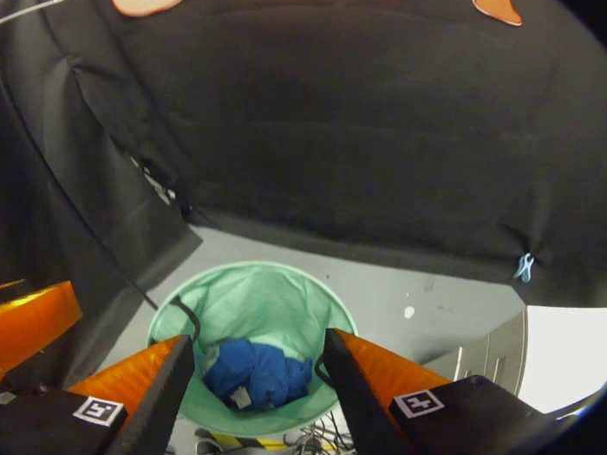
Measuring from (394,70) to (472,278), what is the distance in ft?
2.993

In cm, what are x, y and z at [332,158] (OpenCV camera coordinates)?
(8.9, -22.5, 78.2)

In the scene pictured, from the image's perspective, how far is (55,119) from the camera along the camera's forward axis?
1.806 ft

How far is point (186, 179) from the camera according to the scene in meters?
0.939

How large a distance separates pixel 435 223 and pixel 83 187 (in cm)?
117.6

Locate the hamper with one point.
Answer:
[257, 308]

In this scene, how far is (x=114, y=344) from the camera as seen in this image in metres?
0.758

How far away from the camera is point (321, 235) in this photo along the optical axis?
103.2 cm

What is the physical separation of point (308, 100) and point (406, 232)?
0.594 meters

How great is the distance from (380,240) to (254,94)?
692mm

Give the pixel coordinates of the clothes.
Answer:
(257, 373)

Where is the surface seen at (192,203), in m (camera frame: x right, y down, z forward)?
(-0.434, -0.108, 1.026)

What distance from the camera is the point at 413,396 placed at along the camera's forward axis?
80 mm

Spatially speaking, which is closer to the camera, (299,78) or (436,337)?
(299,78)

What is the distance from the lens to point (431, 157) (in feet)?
2.349

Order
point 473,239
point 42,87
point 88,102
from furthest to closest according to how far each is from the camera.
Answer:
1. point 473,239
2. point 88,102
3. point 42,87

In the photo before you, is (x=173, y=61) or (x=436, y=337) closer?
(x=173, y=61)

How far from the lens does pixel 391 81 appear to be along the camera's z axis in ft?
1.920

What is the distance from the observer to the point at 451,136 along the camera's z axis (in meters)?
0.657
